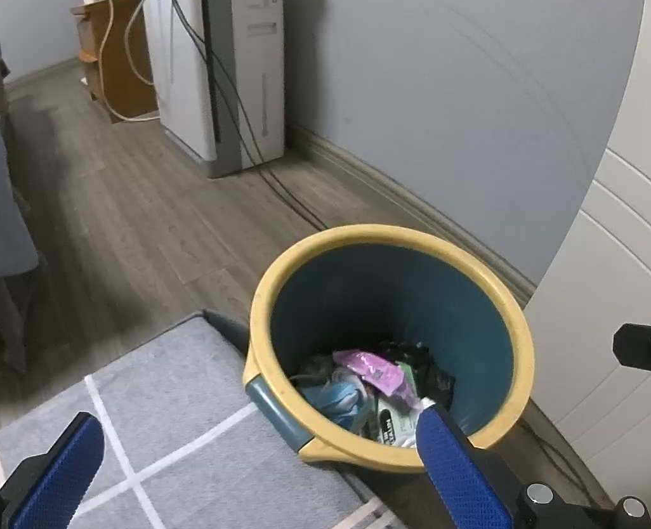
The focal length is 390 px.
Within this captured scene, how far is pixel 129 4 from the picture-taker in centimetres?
101.3

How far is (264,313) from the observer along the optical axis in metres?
0.320

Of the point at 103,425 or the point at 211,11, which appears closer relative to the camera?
the point at 103,425

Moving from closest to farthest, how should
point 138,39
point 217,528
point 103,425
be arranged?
1. point 217,528
2. point 103,425
3. point 138,39

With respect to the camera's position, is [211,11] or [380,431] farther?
[211,11]

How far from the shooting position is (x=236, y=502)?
233 millimetres

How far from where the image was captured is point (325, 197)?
36.89 inches

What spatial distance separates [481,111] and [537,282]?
321 millimetres

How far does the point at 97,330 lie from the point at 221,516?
49.9 cm

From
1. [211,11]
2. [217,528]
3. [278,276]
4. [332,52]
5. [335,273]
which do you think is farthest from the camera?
[332,52]

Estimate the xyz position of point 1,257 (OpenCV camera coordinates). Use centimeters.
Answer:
(-46.8, -2.4, 42.6)

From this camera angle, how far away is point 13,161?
1.065m

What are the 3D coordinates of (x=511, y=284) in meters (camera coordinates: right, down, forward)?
(0.364, 0.030, 0.701)

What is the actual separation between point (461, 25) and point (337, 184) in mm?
527

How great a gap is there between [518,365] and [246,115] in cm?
84.3

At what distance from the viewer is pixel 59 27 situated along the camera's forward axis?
1949mm

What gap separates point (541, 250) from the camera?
24.75 inches

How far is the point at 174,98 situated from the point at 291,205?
47.1cm

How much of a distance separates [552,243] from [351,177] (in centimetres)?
52.2

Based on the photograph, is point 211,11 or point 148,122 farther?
point 148,122

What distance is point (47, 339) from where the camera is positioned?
562 millimetres

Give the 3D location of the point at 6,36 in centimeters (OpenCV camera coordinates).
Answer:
(-211.6, -173.8, 170.3)

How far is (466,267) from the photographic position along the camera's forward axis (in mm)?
397
